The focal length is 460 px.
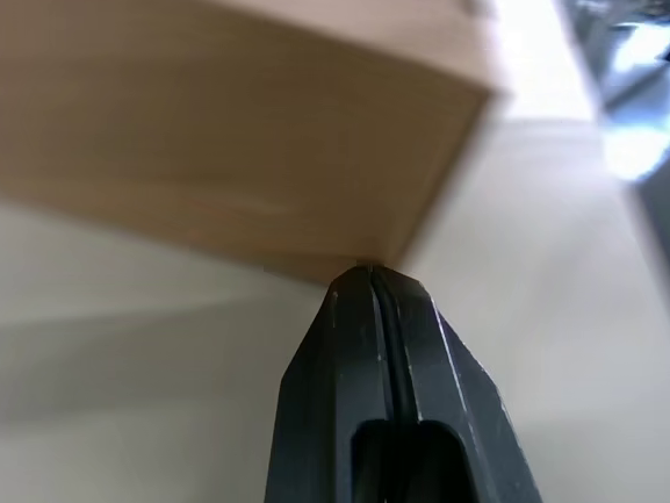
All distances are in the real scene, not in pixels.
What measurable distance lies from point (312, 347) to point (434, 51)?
0.151ft

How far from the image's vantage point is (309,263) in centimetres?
9.6

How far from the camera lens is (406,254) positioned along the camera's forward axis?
0.301 feet

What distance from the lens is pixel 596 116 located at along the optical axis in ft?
0.735

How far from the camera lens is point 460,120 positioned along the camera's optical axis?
6.5 centimetres

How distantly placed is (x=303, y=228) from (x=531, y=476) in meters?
0.055

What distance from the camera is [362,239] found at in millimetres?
88

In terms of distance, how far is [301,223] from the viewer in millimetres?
87

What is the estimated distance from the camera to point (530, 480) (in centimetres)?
5.5

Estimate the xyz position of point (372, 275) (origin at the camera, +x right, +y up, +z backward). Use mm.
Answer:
(6, -4, -77)

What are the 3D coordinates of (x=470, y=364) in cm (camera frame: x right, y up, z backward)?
(2.0, -1.6, -6.6)

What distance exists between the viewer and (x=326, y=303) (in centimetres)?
7.5

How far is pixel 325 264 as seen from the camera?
3.73 inches

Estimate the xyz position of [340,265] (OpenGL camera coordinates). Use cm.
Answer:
(0.1, -0.3, -9.4)

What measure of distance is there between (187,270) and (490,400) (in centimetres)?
6.9
